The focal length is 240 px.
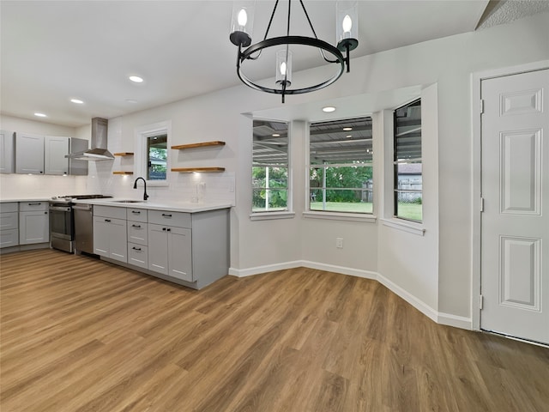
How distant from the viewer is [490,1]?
1.71 meters

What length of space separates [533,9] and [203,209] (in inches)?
128

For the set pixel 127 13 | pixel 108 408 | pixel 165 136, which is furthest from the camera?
pixel 165 136

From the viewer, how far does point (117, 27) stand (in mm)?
2080

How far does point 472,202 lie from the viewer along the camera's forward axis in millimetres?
2008

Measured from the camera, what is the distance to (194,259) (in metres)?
2.71

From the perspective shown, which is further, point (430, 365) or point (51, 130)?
point (51, 130)

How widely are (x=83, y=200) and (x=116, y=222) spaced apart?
1.07m

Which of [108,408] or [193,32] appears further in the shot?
[193,32]

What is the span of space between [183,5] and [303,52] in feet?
3.79

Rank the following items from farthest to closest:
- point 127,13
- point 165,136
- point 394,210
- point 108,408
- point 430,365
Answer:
point 165,136 > point 394,210 > point 127,13 > point 430,365 > point 108,408

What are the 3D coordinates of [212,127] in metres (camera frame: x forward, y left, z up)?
(3.39, 0.88, 1.11)

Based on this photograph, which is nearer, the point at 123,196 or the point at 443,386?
the point at 443,386

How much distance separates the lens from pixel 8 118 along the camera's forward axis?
14.8 feet

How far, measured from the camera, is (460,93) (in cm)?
204

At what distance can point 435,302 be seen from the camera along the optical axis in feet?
7.09

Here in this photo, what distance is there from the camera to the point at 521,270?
1.88 m

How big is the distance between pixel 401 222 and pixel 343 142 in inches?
53.9

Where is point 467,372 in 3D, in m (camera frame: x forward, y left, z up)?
(1.55, -1.25, -1.07)

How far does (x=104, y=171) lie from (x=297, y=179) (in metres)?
4.02

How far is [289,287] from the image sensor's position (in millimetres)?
2842

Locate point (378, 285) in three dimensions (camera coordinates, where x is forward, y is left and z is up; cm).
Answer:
(291, -126, -96)

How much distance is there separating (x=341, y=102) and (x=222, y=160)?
5.54 feet
